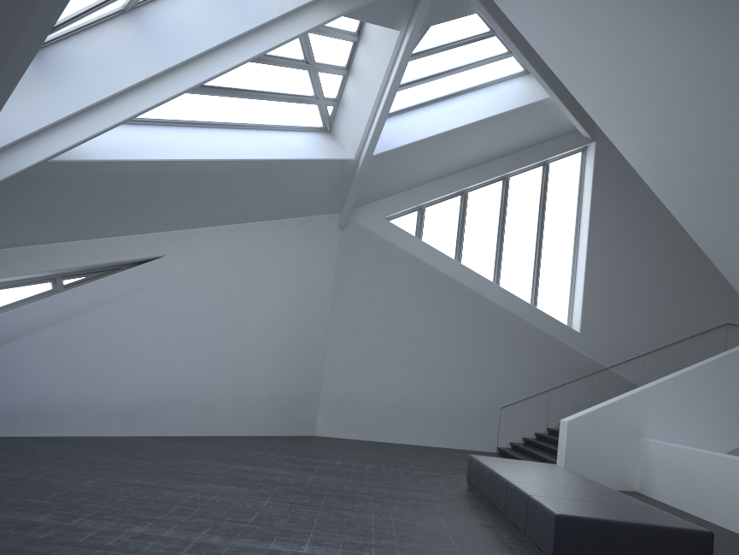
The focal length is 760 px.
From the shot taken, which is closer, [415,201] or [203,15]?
[203,15]

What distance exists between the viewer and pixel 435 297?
21.2m

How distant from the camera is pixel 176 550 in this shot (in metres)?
6.32

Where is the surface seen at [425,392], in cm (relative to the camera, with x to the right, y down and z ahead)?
(154, 317, 2088)

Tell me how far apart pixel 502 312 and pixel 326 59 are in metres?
8.99

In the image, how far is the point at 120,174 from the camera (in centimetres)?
1335

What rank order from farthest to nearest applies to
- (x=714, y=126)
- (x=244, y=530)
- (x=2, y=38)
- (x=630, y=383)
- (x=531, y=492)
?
(x=630, y=383) > (x=714, y=126) > (x=531, y=492) > (x=244, y=530) > (x=2, y=38)

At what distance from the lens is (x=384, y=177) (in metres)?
20.2

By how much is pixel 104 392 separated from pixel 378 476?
542cm

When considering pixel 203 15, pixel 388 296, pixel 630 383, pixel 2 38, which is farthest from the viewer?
pixel 630 383

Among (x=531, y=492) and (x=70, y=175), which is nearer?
(x=531, y=492)

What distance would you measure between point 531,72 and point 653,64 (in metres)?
7.93

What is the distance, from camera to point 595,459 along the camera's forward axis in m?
14.8

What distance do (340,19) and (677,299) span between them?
45.7 ft

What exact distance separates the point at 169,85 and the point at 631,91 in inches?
299

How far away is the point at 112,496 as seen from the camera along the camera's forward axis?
27.5 feet

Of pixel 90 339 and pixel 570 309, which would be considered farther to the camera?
pixel 570 309

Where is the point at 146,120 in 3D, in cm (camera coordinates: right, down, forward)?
(-420, -296, 1436)

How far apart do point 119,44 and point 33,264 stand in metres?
4.18

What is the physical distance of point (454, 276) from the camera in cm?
2146

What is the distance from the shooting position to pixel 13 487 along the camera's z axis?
8.21 m

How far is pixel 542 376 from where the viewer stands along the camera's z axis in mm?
21919

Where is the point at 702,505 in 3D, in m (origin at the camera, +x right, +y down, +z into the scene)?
(5.41, 3.71, 12.23)
